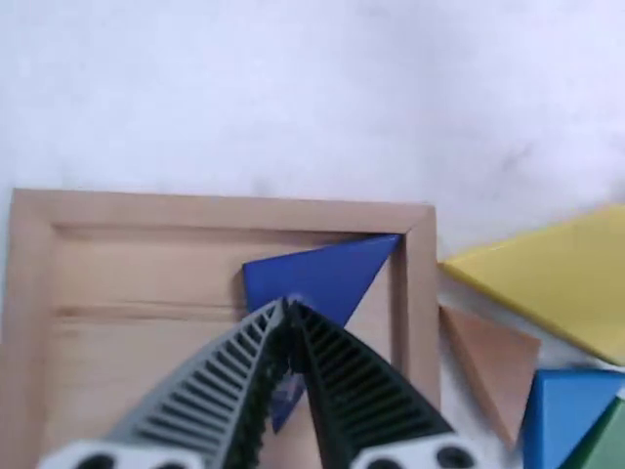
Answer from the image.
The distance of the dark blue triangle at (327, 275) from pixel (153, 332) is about 5.2 cm.
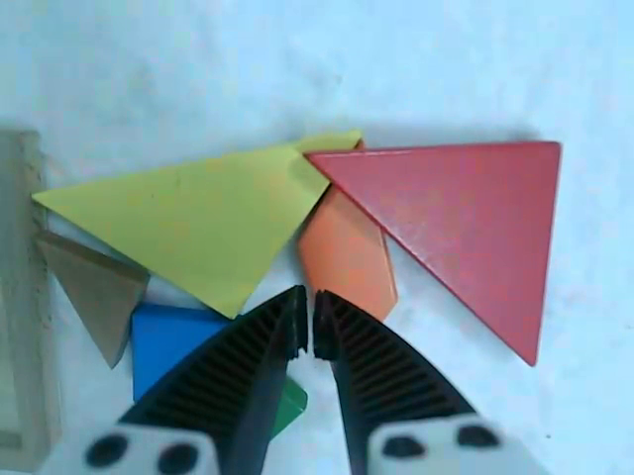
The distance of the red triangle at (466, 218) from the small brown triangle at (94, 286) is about 11.2 cm.
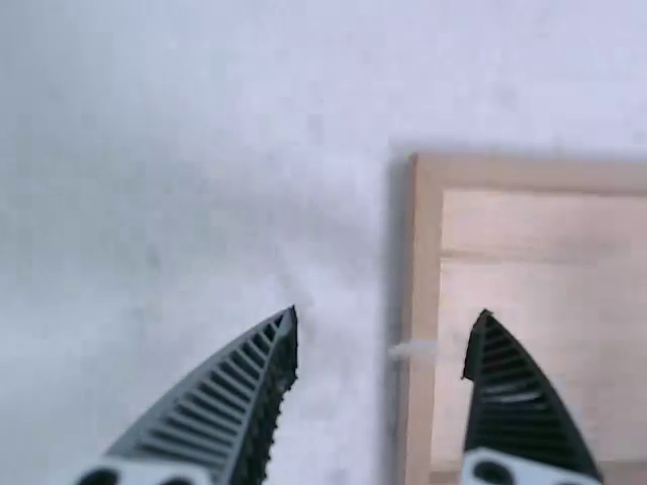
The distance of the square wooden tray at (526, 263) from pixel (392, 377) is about 6.5 cm.
